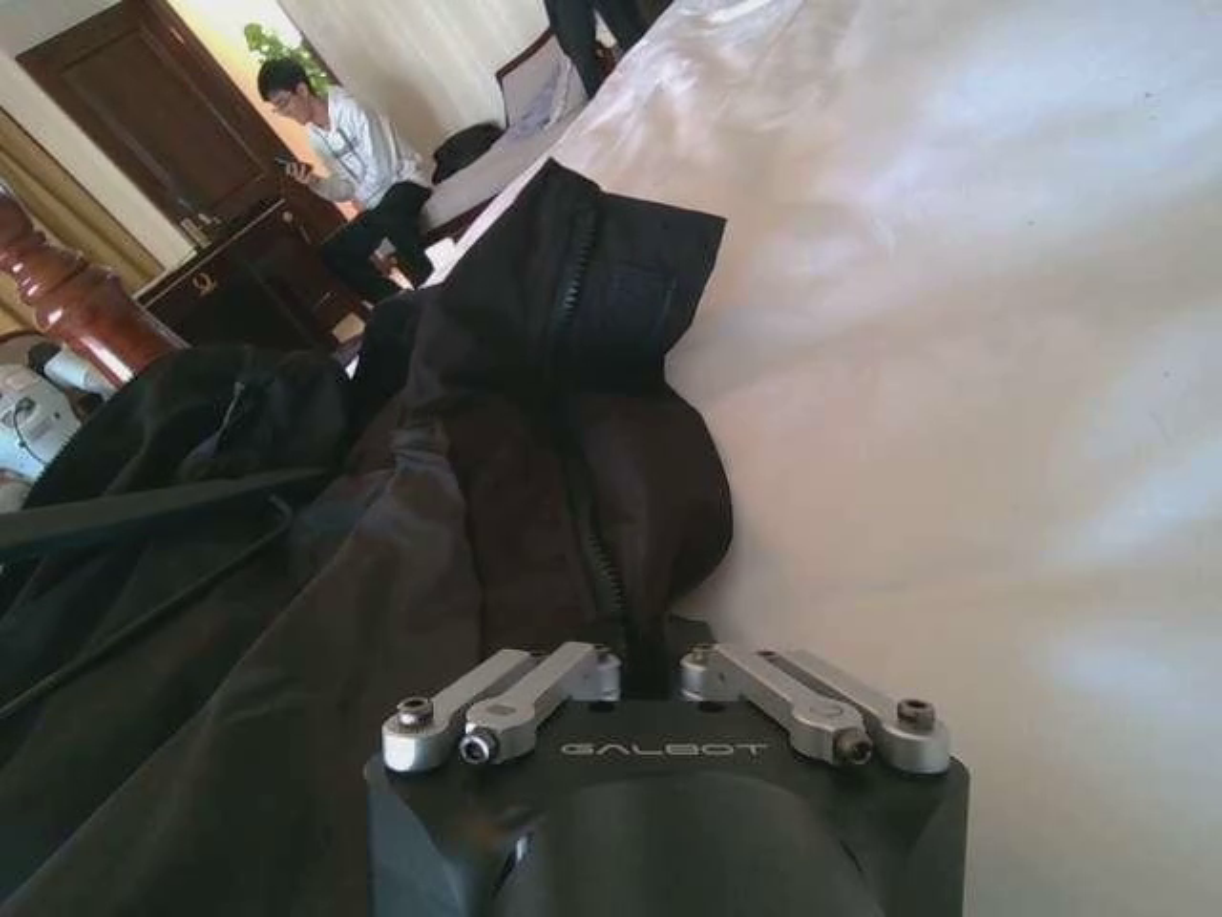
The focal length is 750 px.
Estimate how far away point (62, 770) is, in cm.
33.4
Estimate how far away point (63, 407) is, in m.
2.325
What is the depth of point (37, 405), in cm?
223.8
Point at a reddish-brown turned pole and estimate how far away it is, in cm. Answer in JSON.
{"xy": [79, 300], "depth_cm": 74.0}
